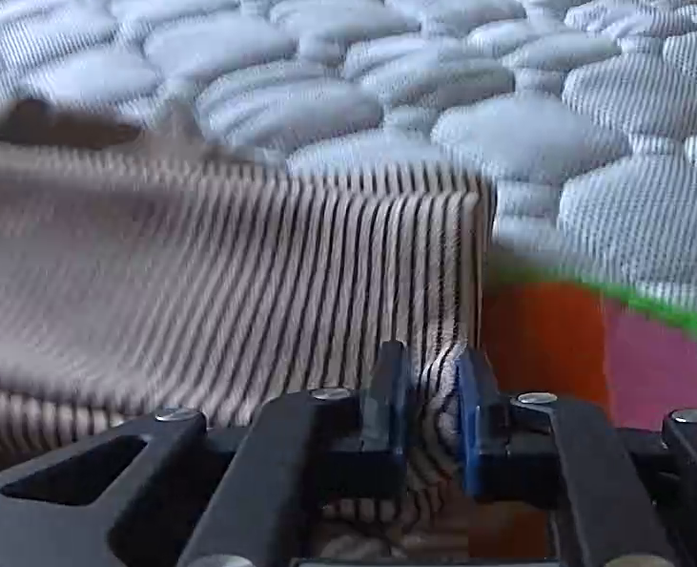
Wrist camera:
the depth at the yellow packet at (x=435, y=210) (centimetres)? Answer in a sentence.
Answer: I don't see the yellow packet anywhere in the frame.
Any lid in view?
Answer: no
Looking at this photo, what's the depth of the spot at pixel (x=36, y=348) (centimetres)? Tell me briefly.
Answer: About 14.8 centimeters.
